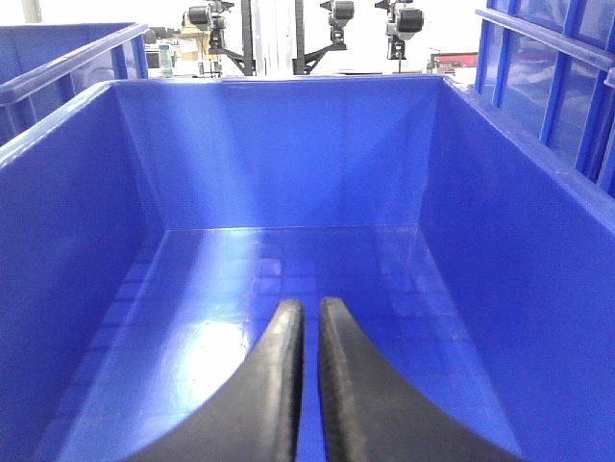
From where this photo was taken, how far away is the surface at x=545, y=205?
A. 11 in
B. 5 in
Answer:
A
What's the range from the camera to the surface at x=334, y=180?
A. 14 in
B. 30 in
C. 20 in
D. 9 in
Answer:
C
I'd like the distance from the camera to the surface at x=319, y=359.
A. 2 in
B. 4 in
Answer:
B
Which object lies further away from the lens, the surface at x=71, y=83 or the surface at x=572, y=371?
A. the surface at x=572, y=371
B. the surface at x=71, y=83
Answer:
B
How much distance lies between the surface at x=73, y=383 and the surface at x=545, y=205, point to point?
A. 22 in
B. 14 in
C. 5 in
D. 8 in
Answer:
B
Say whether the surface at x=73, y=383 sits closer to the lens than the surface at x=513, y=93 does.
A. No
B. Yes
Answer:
B
